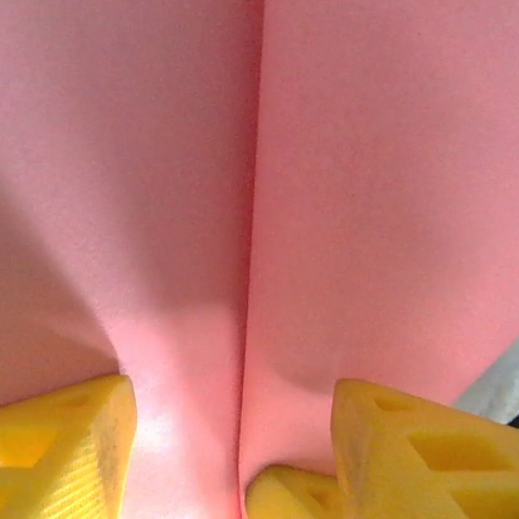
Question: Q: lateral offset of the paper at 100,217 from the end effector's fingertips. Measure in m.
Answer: 0.020 m to the left

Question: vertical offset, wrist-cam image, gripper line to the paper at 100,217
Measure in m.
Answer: 0.039 m up

